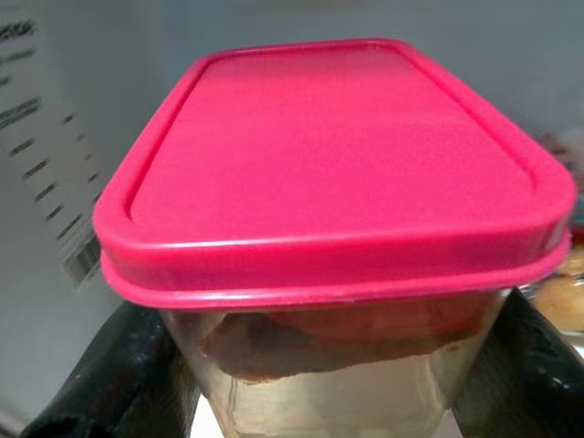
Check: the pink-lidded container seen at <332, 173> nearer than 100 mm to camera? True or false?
true
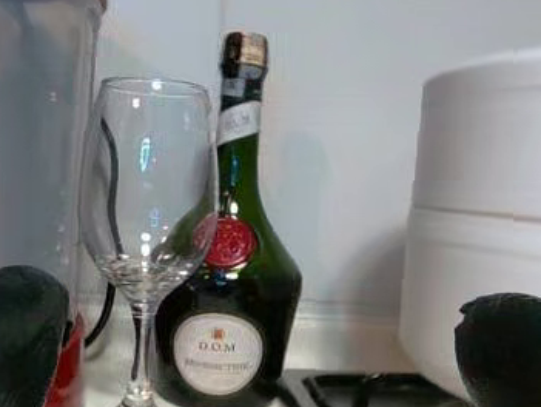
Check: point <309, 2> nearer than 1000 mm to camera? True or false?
true
